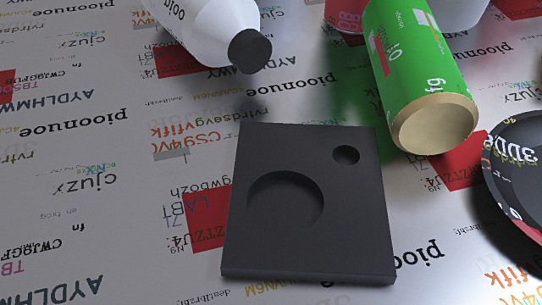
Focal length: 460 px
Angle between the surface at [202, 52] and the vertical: 9 degrees
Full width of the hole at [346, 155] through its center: 1.8 cm
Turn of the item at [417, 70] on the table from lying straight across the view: 89 degrees
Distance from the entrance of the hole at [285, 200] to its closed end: 0.7 cm
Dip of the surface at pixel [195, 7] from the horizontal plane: 41 degrees
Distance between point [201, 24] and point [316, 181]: 14.0 cm
